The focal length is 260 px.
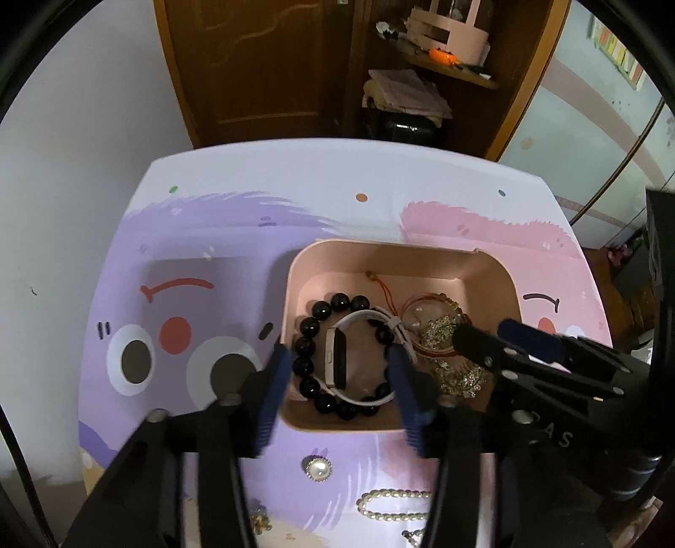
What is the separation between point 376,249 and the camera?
0.189 metres

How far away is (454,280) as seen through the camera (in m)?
0.224

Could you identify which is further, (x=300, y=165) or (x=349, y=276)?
(x=300, y=165)

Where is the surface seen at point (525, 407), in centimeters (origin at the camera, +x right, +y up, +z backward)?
(6.5, -4.1, -6.3)

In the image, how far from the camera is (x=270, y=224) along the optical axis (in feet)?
0.792

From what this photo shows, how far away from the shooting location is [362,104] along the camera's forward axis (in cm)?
104.9

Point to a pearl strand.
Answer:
[392,504]

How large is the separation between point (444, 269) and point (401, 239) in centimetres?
5.5

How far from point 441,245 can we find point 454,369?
122mm

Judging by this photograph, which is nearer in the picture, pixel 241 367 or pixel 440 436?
pixel 440 436

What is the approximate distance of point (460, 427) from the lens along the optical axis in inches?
2.44

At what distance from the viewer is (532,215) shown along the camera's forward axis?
0.936 feet

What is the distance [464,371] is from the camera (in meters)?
0.186

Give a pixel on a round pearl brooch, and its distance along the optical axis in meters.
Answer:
[317, 469], 0.152 meters

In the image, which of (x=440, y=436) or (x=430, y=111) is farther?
(x=430, y=111)

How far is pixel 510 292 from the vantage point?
0.176 metres

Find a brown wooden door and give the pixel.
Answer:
(262, 63)

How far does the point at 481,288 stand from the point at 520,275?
0.265 ft

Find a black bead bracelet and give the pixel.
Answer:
[305, 346]

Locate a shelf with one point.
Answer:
(456, 70)

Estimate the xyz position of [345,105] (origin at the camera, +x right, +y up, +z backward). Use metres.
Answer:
(0.050, 0.896, -1.065)

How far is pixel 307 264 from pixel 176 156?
28.6 cm

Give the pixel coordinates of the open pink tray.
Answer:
(295, 295)
